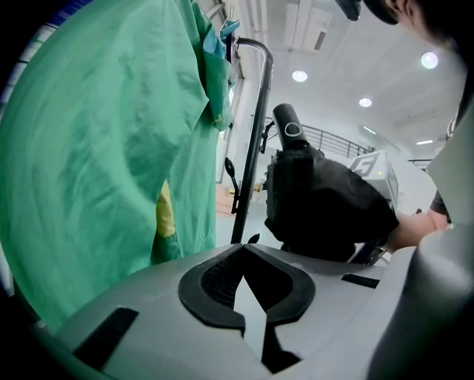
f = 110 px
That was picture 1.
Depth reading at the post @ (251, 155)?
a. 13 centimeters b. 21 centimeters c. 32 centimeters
b
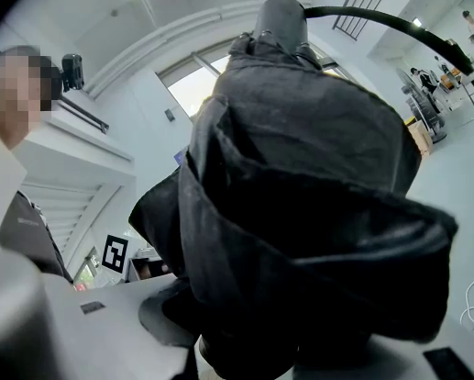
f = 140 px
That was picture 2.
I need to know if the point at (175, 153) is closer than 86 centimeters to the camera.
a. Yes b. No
b
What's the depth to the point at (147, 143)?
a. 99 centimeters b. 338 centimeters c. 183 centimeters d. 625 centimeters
c
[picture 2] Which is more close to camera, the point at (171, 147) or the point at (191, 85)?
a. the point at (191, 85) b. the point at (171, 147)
b
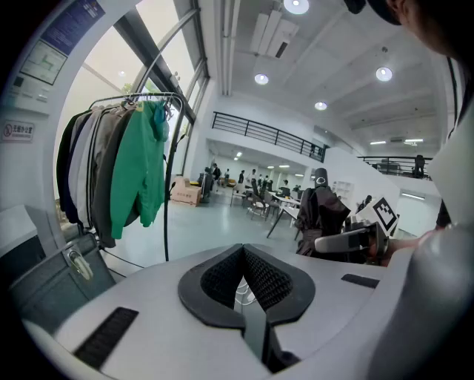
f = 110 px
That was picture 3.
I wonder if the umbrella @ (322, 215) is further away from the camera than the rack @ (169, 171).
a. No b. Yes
a
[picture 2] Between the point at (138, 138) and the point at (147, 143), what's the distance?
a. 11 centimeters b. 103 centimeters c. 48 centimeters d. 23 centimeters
d
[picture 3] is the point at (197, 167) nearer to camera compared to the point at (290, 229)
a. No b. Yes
a
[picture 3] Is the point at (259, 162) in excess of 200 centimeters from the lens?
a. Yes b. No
a
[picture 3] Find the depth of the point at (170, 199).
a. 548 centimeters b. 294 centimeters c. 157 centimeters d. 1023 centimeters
b
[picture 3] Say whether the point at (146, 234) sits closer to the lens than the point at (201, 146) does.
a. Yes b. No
a
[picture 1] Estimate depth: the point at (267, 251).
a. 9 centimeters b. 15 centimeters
a
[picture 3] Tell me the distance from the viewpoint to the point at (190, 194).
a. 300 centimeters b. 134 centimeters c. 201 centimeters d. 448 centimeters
a
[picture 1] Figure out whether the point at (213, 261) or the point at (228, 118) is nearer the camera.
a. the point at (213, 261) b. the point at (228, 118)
a
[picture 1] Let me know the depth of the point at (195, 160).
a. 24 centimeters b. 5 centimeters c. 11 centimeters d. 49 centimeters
a
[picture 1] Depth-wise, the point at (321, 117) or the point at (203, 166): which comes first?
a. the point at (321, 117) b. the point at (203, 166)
b
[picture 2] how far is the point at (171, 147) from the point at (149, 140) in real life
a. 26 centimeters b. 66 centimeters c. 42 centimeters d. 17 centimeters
c
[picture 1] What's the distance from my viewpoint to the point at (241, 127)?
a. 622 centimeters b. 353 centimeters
b
